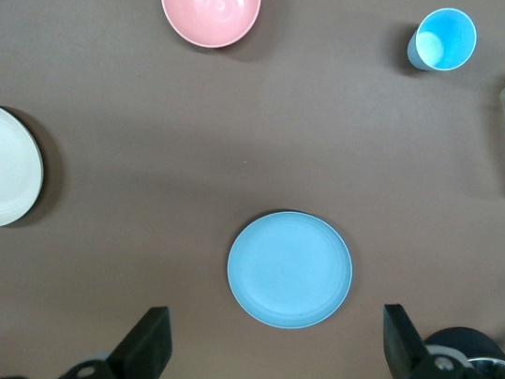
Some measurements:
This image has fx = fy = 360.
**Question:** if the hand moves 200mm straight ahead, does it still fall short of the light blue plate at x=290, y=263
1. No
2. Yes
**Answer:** 2

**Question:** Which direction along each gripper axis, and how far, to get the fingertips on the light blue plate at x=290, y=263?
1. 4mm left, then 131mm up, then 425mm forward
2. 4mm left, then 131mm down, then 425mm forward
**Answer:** 2

